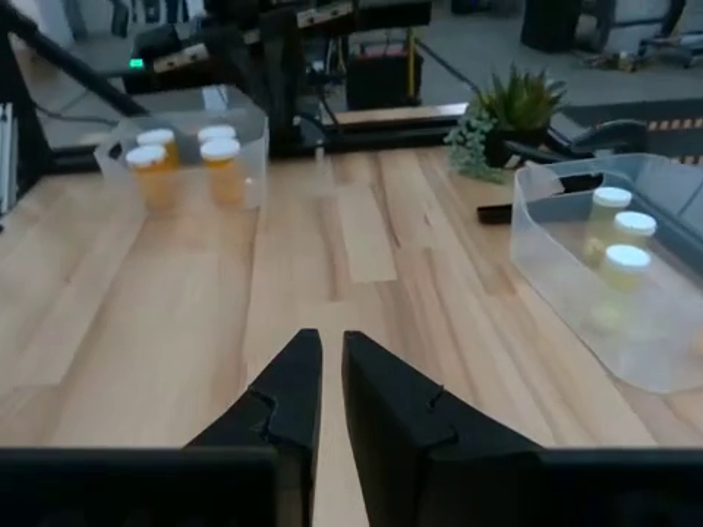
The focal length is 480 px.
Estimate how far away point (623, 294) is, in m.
0.30
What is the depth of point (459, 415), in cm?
6.7
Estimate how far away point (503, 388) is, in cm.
32.2
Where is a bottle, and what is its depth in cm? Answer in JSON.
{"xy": [145, 158], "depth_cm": 53.6}
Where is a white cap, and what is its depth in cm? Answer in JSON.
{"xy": [631, 221], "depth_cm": 36.0}
